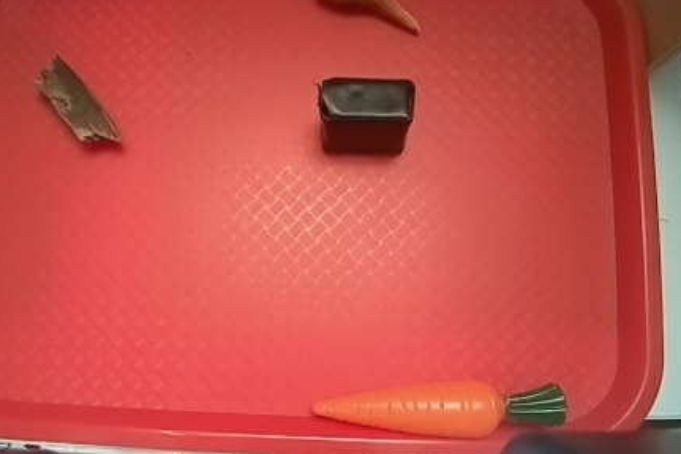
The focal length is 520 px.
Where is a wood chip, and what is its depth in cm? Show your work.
Position in the image: (78, 102)
Opposite edges: (62, 118), (92, 95)
Size in pixels = sqrt((92 - 62)^2 + (118 - 95)^2) = 38 px
True size ≈ 2.2 cm
Distance from the camera = focal length * true size / size in pixels = 520 * 2.2 / 38 = 30.1 cm
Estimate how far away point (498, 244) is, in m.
0.296
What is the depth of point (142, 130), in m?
0.304
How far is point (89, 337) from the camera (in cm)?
29.4
